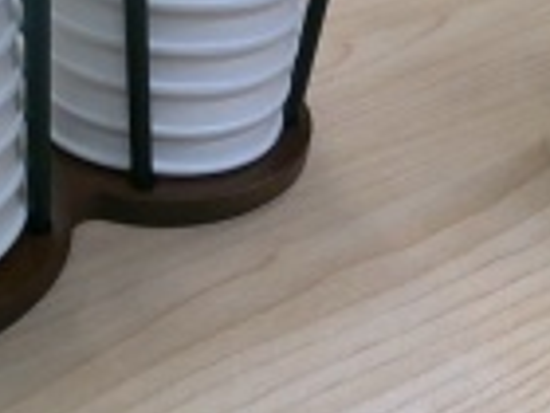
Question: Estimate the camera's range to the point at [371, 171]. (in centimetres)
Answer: 30.6 cm

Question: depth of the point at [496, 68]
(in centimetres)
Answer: 38.2 cm

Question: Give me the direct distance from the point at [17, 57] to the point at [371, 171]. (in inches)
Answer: 5.5 in

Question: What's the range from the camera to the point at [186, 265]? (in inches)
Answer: 10.1 in

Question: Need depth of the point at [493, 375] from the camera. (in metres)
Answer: 0.235 m

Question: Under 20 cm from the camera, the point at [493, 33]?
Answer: no

